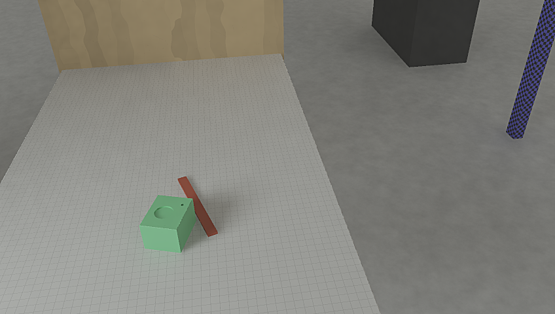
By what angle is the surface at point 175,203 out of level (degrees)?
about 0 deg
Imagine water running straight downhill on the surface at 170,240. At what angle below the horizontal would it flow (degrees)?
about 90 deg
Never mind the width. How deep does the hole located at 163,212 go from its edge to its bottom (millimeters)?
about 4 mm
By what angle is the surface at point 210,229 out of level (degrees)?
about 1 deg
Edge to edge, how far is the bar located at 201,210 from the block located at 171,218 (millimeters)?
about 6 mm
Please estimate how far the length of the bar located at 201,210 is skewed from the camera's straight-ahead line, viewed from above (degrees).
about 25 deg
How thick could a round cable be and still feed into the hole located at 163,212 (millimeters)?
about 37 mm
